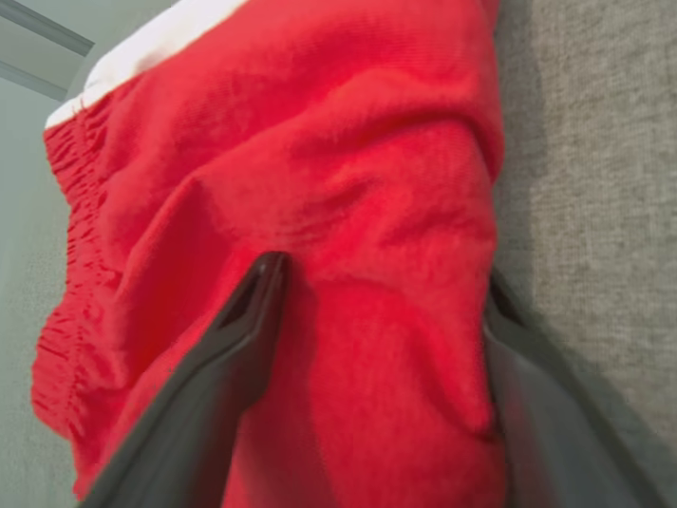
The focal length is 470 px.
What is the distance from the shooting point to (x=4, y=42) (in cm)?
79.2

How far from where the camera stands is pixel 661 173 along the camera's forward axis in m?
0.077

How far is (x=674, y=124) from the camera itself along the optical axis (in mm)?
76

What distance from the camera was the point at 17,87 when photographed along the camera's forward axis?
2.658 feet

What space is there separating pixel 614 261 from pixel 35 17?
1027 mm

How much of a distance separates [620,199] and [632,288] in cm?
1.6

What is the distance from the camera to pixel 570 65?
0.305 feet

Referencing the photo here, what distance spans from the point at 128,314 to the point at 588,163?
4.82 inches

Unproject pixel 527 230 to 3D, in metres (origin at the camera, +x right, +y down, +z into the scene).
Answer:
(0.039, -0.005, 0.094)

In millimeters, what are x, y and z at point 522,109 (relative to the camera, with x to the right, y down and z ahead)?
(41, -32, 100)

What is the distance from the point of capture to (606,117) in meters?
0.086

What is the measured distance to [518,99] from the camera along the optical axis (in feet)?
0.331

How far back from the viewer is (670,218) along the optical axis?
7.5 cm

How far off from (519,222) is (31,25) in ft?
3.291

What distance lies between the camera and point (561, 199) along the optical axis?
9.0 cm

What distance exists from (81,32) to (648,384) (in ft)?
3.408

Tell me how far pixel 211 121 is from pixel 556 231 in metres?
0.096

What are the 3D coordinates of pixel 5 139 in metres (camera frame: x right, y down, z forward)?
(-0.572, -0.198, 0.797)
